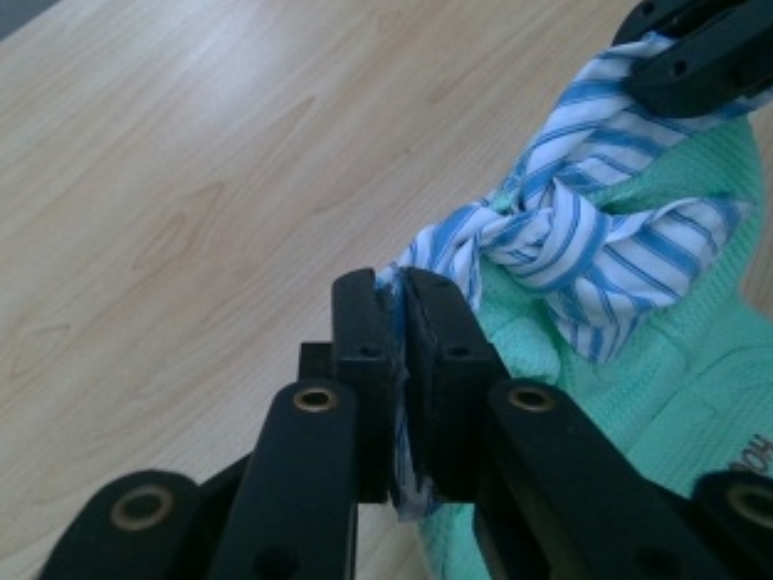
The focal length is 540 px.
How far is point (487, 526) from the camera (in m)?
0.069
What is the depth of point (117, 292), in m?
0.247
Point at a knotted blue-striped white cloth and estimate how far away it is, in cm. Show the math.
Location: (611, 265)
Edges: (531, 142), (683, 293)
Apparent span = √((683 − 531)² + (293 − 142)²) = 214 px
True span ≈ 4.6 cm
Depth = focal length × true span / apparent span = 540 × 4.6 / 214 = 11.6 cm
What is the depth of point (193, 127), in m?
0.288
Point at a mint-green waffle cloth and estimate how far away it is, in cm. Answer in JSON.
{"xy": [719, 393], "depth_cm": 20.0}
